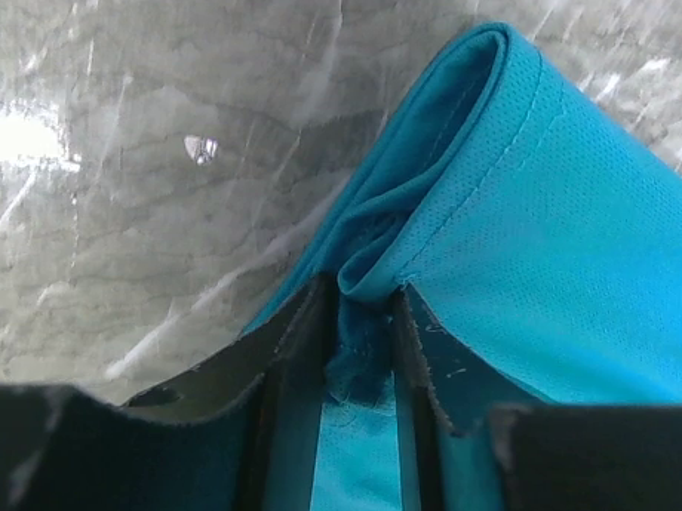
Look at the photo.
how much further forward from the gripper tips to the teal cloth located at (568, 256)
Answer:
1.9cm.
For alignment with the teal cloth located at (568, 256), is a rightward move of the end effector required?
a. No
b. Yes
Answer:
b
